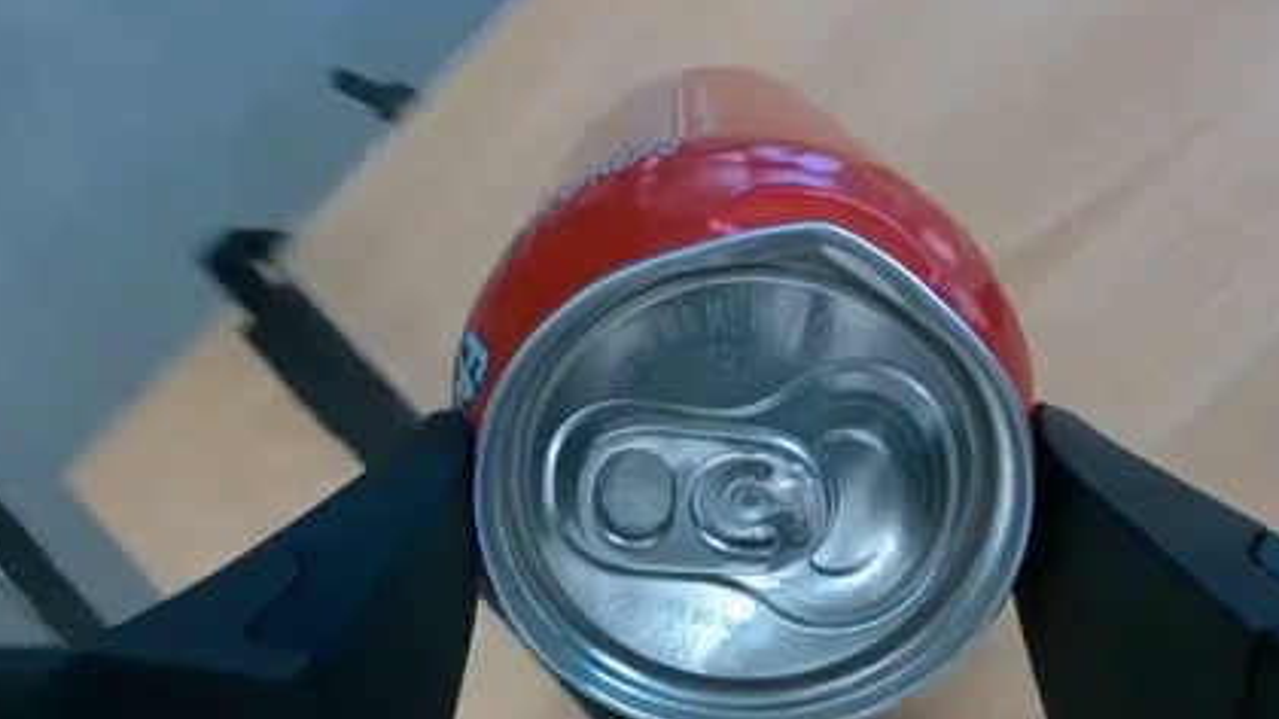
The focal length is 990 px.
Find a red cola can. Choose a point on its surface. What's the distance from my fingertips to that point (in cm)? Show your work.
Where the fingertips would meet: pixel (709, 454), depth ≈ 11.0 cm
Red cola can: pixel (741, 373), depth ≈ 9.3 cm
Forward = object depth − fingertip depth = 9.3 − 11.0 = -1.7 cm
Right of the fingertips ≈ 0.2 cm
Down from the fingertips ≈ -1.0 cm
Distance = √(forward² + right² + down²) = √((-1.7)² + 0.2² + (-1.0)²) = 2.0 cm
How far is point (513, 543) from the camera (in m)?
0.095
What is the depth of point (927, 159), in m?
0.251
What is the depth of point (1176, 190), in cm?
24.1
